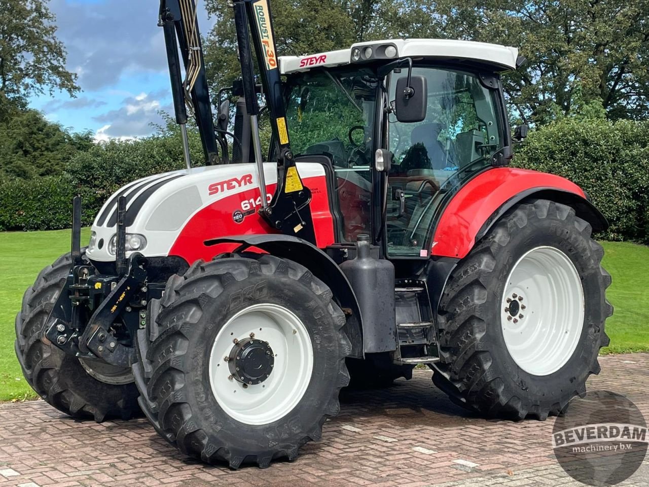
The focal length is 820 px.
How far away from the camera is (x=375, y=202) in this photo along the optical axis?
6301 millimetres

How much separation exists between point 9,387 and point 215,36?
1394 inches

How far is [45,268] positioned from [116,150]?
82.3 feet

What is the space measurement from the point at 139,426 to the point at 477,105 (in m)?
3.82

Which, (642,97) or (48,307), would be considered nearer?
(48,307)

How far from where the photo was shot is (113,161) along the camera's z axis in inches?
1194

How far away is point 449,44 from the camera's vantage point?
21.3 feet

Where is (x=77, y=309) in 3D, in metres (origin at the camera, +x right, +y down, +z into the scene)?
(-1.73, 0.46, 5.77)

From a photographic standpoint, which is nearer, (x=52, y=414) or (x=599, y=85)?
(x=52, y=414)

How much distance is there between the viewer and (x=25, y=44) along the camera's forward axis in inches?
1981

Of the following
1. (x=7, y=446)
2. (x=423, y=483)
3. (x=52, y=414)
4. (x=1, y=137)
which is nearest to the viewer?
(x=423, y=483)

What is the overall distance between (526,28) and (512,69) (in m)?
31.2

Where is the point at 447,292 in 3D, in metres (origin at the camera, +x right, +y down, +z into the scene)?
(0.94, 0.38, 6.28)

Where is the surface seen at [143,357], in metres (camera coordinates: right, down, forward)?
(-1.12, 0.70, 5.08)

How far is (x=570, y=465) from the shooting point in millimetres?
5195

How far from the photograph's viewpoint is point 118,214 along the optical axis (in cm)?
552

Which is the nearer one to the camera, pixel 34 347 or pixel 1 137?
pixel 34 347

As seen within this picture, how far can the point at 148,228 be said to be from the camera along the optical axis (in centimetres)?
560

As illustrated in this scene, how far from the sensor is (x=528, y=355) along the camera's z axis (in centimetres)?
679

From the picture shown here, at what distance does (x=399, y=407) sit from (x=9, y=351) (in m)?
5.26

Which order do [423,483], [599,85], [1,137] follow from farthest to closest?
[1,137]
[599,85]
[423,483]

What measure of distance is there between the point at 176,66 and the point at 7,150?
3860 cm

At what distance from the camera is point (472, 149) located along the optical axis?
696 cm
